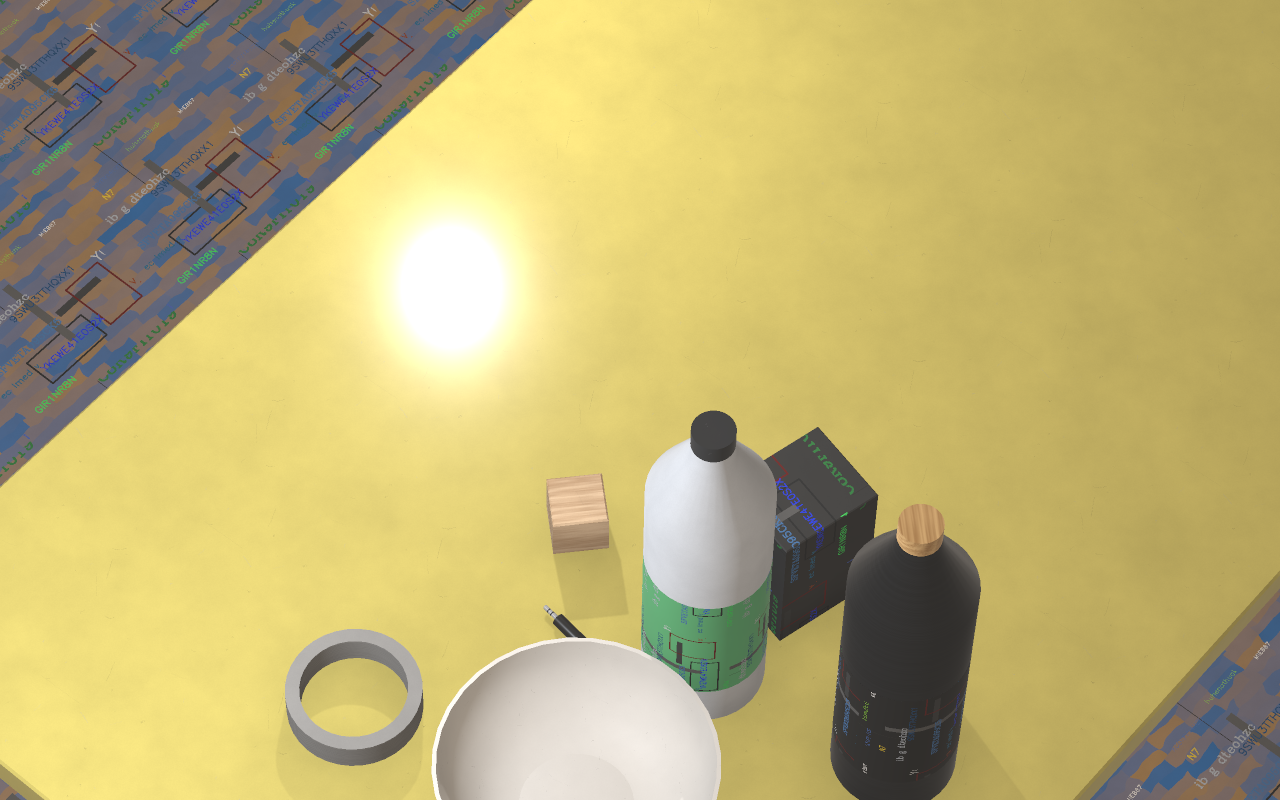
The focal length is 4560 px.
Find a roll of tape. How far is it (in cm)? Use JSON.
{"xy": [343, 650], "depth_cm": 320.6}
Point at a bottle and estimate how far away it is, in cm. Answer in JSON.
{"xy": [904, 661], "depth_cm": 298.2}
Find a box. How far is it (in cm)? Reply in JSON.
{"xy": [815, 529], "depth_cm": 313.4}
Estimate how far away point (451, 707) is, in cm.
312.3
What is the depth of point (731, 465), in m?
2.972
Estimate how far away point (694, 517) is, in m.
2.988
